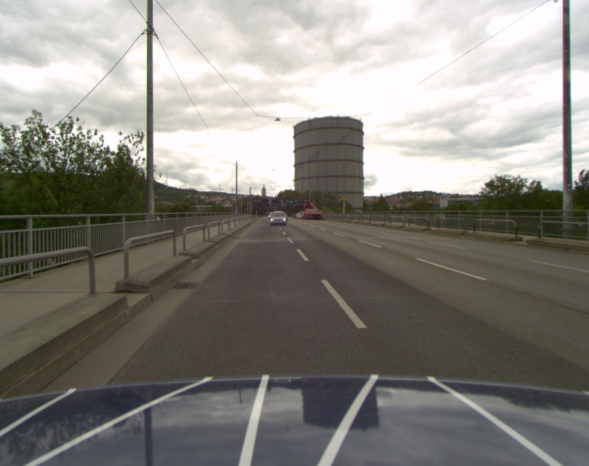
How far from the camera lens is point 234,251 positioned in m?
13.6

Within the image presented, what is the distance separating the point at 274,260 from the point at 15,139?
1161 cm

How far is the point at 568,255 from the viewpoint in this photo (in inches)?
471

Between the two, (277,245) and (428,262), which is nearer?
(428,262)

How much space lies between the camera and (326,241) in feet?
51.7

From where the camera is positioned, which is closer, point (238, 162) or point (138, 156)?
point (138, 156)

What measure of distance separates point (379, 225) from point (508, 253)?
19.1 meters

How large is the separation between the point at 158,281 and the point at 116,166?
31.6 ft

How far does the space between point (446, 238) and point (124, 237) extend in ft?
52.8

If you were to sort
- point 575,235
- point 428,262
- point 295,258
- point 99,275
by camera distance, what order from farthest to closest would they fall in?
1. point 575,235
2. point 295,258
3. point 428,262
4. point 99,275

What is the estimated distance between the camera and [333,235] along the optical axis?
63.1ft

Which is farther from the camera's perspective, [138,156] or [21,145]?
[138,156]

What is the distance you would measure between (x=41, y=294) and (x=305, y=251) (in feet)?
28.1

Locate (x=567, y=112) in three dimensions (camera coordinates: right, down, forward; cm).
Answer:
(1262, -567, 1598)

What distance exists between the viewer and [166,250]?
476 inches

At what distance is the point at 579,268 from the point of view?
30.8 feet

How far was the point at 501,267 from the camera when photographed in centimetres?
932

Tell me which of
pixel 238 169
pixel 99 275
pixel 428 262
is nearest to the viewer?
pixel 99 275

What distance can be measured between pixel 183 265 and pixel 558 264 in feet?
34.4

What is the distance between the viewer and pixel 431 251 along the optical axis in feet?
40.9

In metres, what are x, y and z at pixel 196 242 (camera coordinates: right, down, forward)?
(-4.90, 0.44, 15.52)

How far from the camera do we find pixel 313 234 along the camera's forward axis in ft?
67.9

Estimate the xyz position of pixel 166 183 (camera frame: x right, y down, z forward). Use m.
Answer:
(-7.33, -2.81, 17.61)
